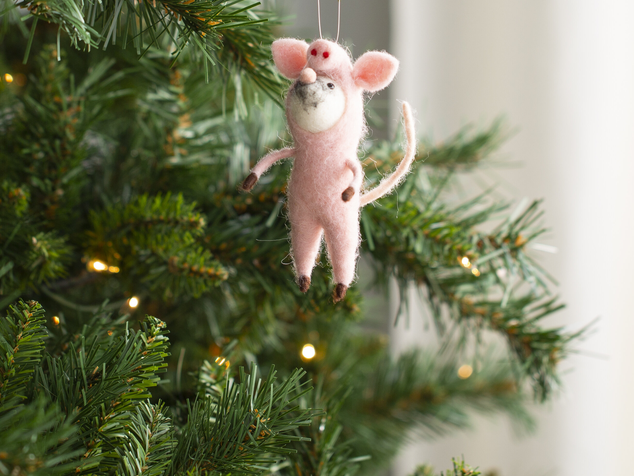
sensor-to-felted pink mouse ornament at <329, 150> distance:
35 cm
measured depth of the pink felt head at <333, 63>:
35 cm
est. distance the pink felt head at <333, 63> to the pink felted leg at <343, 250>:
8 cm
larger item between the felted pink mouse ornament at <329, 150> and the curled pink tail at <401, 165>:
The felted pink mouse ornament
